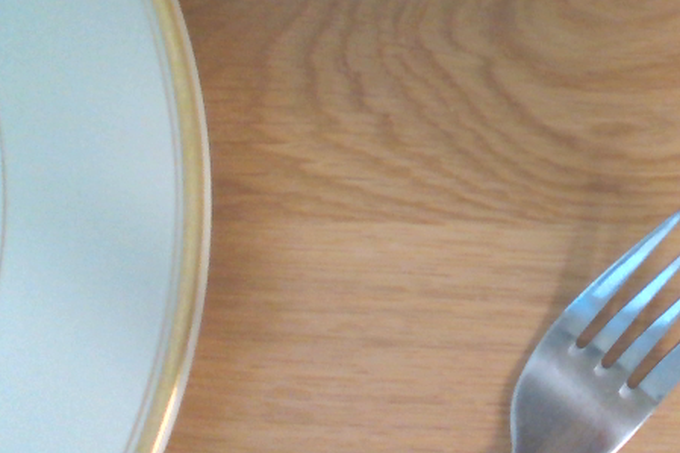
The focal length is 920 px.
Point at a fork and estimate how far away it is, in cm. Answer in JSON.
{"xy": [576, 411], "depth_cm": 19.2}
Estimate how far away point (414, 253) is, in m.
0.199
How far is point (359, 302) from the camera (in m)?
0.199
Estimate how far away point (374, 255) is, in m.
0.199
